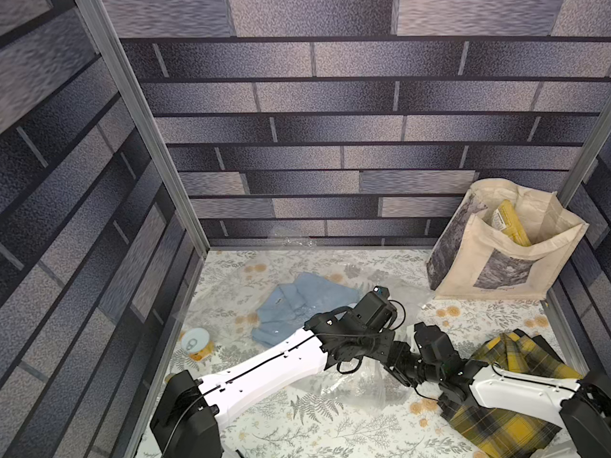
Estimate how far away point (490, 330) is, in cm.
102.7
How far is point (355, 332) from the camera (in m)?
0.598
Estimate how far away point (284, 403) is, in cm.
89.0
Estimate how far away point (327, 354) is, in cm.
53.0
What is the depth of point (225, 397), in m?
0.445
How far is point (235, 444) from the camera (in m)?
0.824
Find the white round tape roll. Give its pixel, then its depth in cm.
(194, 340), 93.4 cm
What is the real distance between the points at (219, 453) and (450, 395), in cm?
42.1
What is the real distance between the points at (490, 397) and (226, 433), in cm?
62.0
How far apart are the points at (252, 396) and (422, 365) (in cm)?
40.7
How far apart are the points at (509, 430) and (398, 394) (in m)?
0.268
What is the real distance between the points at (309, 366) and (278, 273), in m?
0.687
